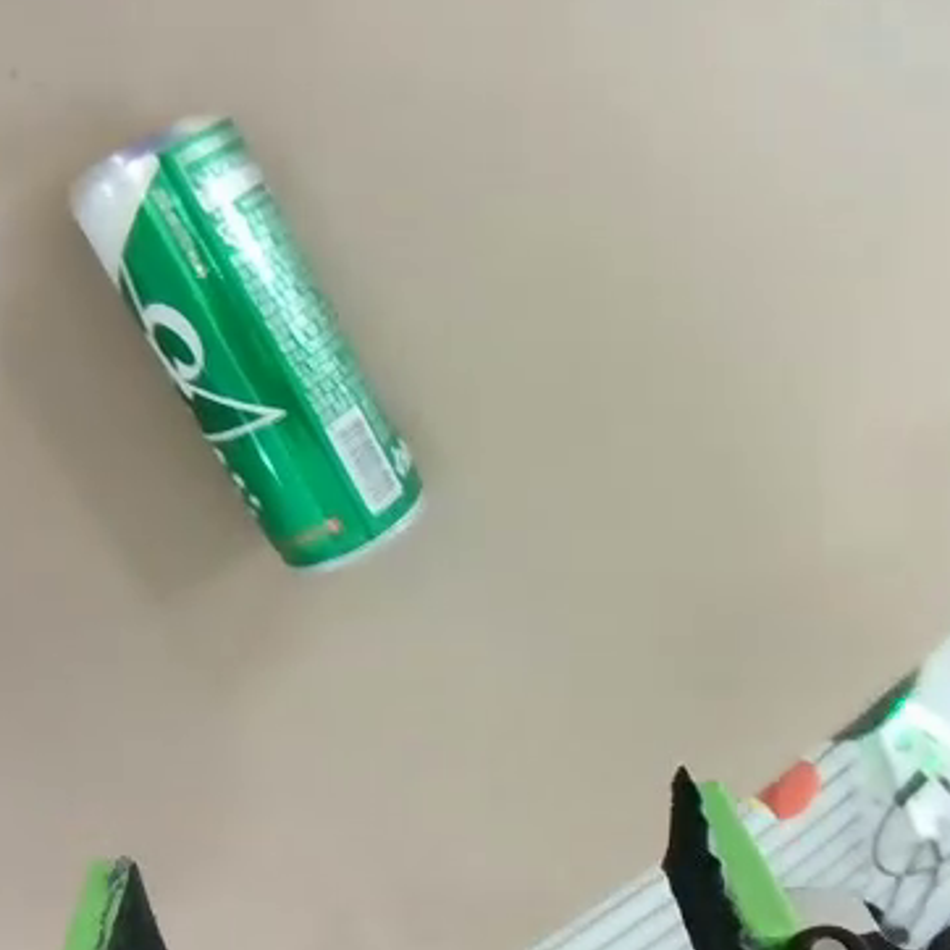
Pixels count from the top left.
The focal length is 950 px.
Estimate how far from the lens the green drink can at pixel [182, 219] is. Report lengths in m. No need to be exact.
roughly 0.24 m

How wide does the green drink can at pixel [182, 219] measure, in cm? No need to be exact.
roughly 5 cm

